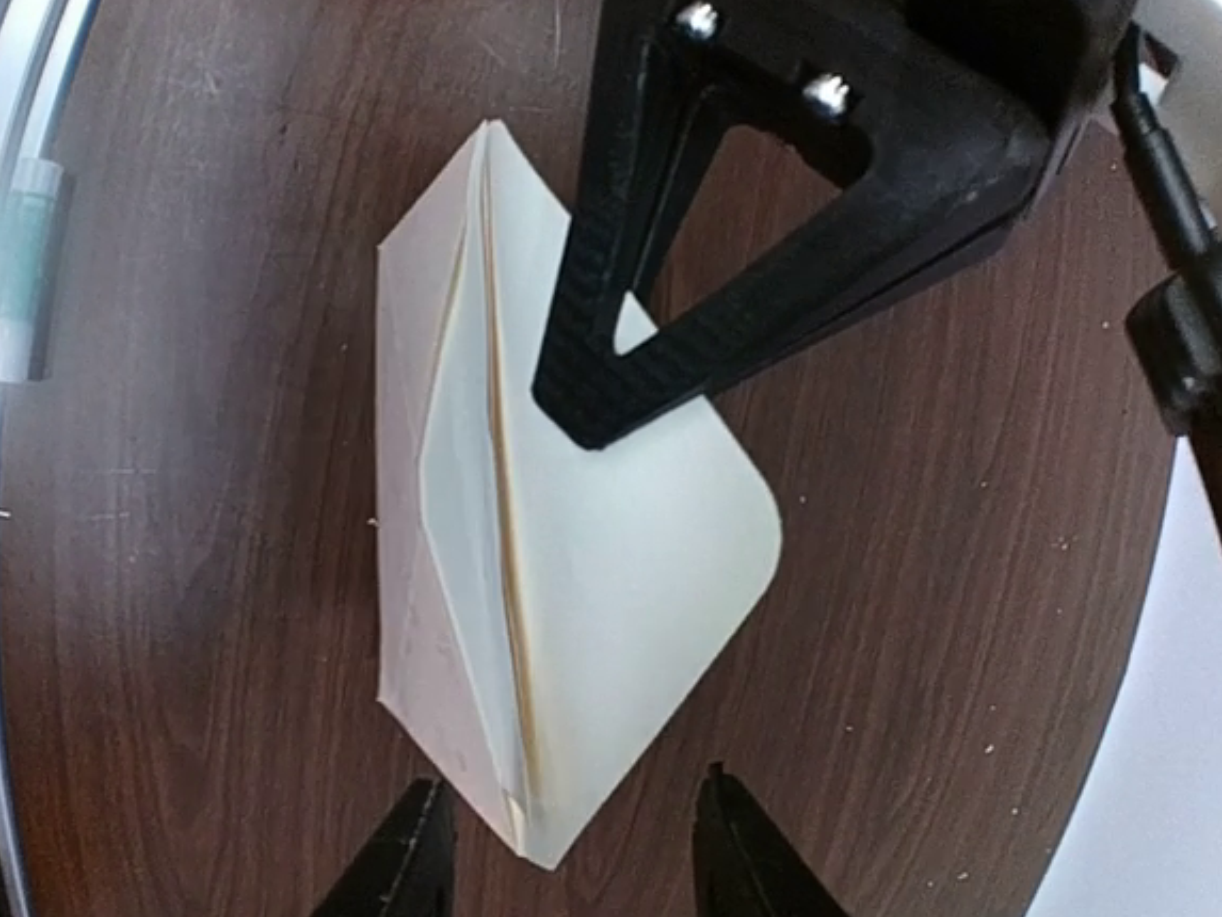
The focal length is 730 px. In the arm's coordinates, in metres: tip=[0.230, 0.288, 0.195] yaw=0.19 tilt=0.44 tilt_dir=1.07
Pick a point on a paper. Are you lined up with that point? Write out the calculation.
Paper: at (568, 585)
Where the gripper would land: (531, 735)
Gap right in the picture ≈ 0.008 m
Gap up in the picture ≈ 0.026 m
Picture right, in the arm's axes = (cos(yaw), sin(yaw)) = (cos(0.19), sin(0.19)) = (0.982, 0.189)
Picture up, in the arm's axes = (-sin(yaw), cos(yaw)) = (-0.189, 0.982)
Move = gap right · picture right + gap up · picture up = 0.008 · (0.982, 0.189) + 0.026 · (-0.189, 0.982) = (0.003, 0.027) m
Goal = tip + move = (0.230, 0.288) + (0.003, 0.027) = (0.233, 0.315) m
Distance to move = √(0.003² + 0.027²) = 0.027 m
Lined up (within 0.02 m)? 0.027 ≥ 0.02, so no
